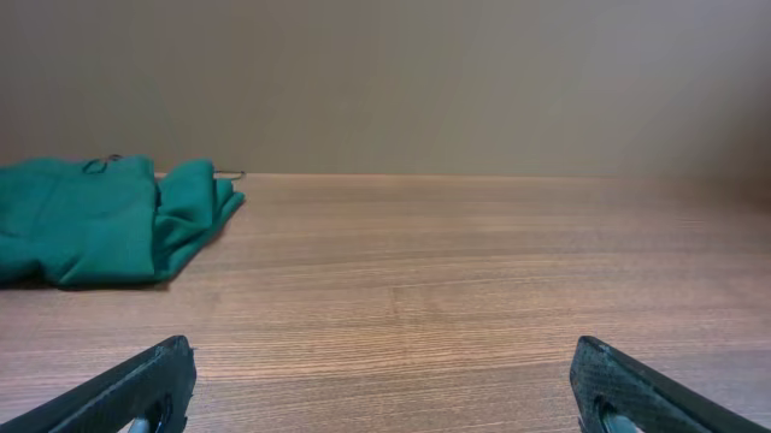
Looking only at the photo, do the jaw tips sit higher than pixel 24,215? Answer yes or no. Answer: no
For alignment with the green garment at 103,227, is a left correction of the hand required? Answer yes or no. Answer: yes
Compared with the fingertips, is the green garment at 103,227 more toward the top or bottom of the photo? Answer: top
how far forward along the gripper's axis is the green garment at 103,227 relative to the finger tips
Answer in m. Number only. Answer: 0.256
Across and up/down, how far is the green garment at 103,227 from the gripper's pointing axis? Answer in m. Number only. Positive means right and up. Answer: (-0.271, -0.100)
